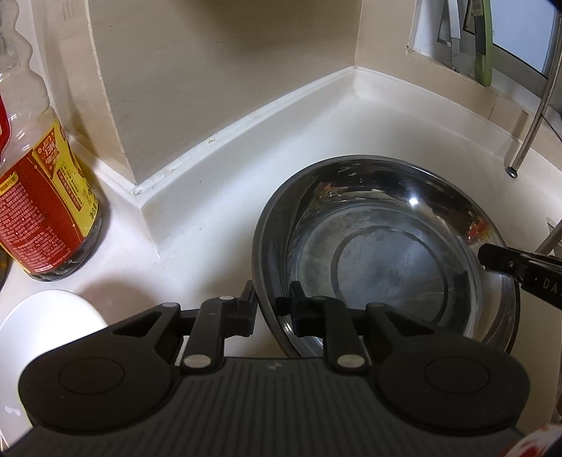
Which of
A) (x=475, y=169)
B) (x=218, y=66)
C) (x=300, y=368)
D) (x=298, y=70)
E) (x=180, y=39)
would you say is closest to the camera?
(x=300, y=368)

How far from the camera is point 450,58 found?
358mm

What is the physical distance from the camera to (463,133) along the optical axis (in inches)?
15.37

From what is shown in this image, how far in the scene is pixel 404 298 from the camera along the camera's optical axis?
0.181 meters

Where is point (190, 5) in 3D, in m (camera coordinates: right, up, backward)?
(-0.060, 0.155, -0.132)

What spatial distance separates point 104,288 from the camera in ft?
0.614

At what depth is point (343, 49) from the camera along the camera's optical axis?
0.379 meters

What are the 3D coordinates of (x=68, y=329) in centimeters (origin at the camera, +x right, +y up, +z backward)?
(-12.5, -6.4, -11.2)

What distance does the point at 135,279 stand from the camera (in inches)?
7.69

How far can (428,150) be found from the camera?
34.8cm

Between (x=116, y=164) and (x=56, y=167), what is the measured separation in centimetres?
5.3

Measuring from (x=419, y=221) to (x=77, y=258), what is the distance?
316 mm

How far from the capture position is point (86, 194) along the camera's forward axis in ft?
0.634

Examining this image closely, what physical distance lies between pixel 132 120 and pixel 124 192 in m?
0.061

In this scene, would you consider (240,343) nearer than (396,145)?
Yes

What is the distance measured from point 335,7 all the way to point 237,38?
0.742 ft

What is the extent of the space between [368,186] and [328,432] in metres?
0.220

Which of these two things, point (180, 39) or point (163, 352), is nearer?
point (163, 352)

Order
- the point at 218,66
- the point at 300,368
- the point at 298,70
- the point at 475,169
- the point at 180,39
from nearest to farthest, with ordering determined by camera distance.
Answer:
the point at 300,368, the point at 180,39, the point at 218,66, the point at 298,70, the point at 475,169

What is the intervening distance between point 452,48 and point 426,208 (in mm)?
369

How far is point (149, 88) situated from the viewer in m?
0.149

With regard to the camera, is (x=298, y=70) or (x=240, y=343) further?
(x=298, y=70)

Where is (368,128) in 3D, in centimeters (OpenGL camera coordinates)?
(14.7, 14.7, -37.5)
